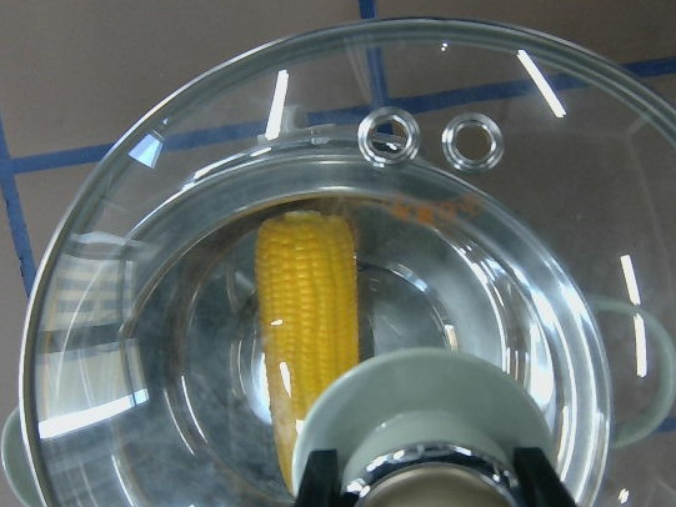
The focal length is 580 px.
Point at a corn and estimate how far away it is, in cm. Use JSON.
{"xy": [305, 247], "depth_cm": 27.8}
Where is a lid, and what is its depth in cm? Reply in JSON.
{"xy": [466, 186], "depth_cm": 25.2}
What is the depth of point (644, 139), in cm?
34.3
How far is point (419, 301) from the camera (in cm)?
32.9
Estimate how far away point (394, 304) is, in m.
0.331
